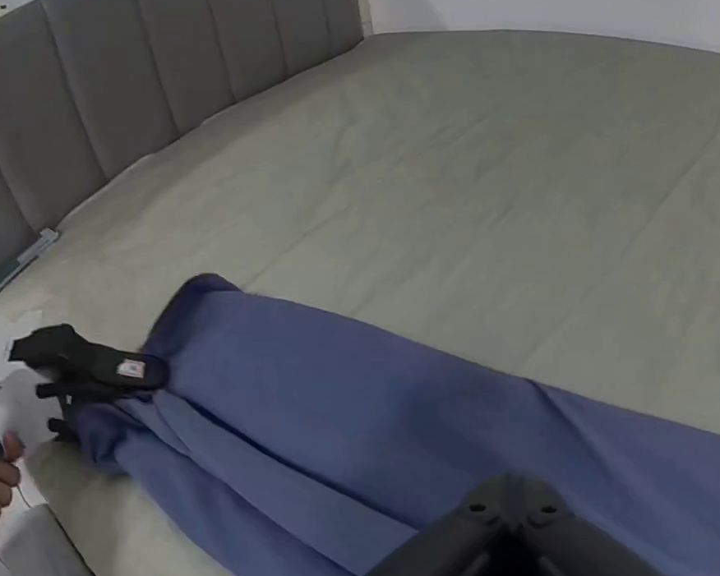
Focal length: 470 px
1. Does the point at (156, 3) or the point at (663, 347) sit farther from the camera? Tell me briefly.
Looks like the point at (156, 3).
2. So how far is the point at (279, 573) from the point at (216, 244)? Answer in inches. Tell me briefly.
Straight line: 13.8 inches.
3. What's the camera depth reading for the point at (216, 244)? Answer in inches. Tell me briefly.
Close to 19.4 inches.
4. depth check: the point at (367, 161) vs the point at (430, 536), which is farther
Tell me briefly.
The point at (367, 161) is further.
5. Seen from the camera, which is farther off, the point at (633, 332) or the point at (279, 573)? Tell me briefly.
The point at (633, 332) is deeper.
